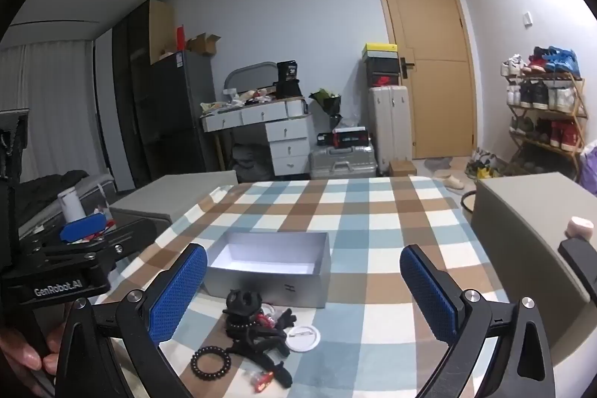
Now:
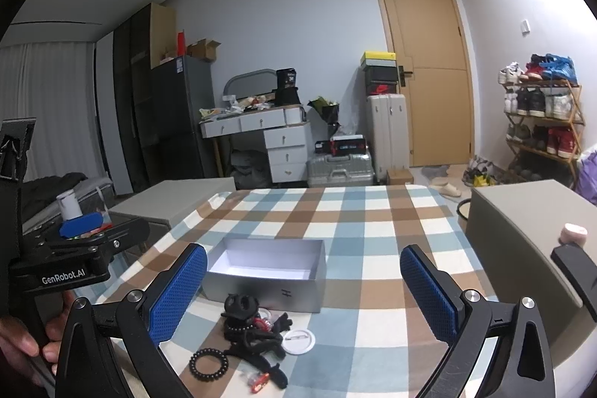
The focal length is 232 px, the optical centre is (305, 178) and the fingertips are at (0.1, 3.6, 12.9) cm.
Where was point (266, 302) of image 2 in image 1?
[269, 297]
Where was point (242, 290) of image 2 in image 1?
[244, 285]
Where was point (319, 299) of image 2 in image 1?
[323, 294]
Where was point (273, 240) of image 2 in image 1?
[276, 233]
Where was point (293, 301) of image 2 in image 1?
[296, 296]
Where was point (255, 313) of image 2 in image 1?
[258, 309]
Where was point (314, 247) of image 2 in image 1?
[317, 240]
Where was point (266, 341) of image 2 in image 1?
[269, 338]
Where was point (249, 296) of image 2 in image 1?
[252, 292]
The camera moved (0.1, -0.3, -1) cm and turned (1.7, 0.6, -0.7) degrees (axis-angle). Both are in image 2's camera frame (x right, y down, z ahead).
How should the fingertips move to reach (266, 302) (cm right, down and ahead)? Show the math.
Match in image 1: (269, 297)
Lens distortion: too large to triangulate
Depth by eye ≈ 28.6 cm
Right of the camera ≈ -5.4 cm
Down from the camera ≈ 17.2 cm
Offset = (right, down, depth) - fingertips = (-5.4, 17.2, 28.6) - (0.1, 3.6, 12.9) = (-5.5, 13.6, 15.7) cm
Between the fingers? no
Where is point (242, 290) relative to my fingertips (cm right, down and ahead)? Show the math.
Match in image 1: (244, 285)
Lens distortion: too large to triangulate
Depth by eye ≈ 28.7 cm
Right of the camera ≈ -8.7 cm
Down from the camera ≈ 15.6 cm
Offset = (right, down, depth) - fingertips = (-8.7, 15.6, 28.7) - (0.1, 3.6, 12.9) = (-8.8, 12.0, 15.8) cm
Between the fingers? no
